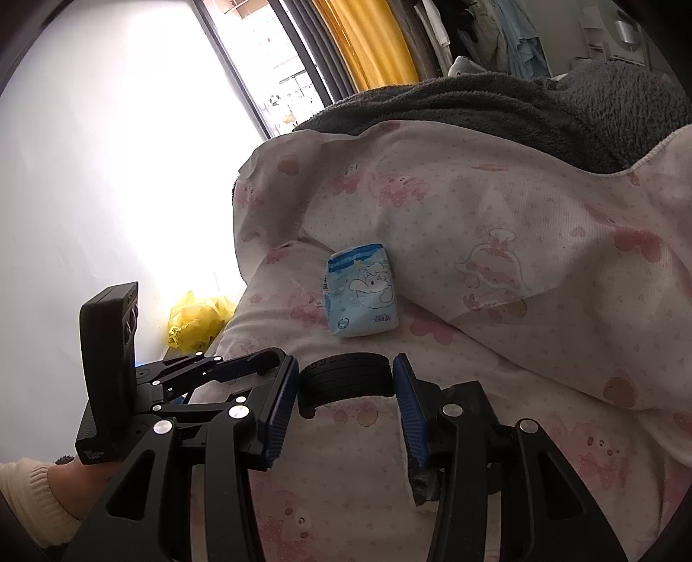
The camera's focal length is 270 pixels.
Q1. am i right that the surface at (225, 290) is further from camera than the surface at (453, 345)
A1. yes

Q2. How far off is the surface at (405, 121) from whoever took this picture?
A2. approx. 0.245 metres

Q3. How far off is the surface at (362, 189) from whoever took this picture?
A3. approx. 0.259 metres

Q4. Which sits in front relative to the camera, the surface at (234, 365) or the surface at (362, 449)?
A4. the surface at (362, 449)

Q5. Work out how far the surface at (334, 432) is from the camera's viewpoint.
A5. approx. 0.162 metres

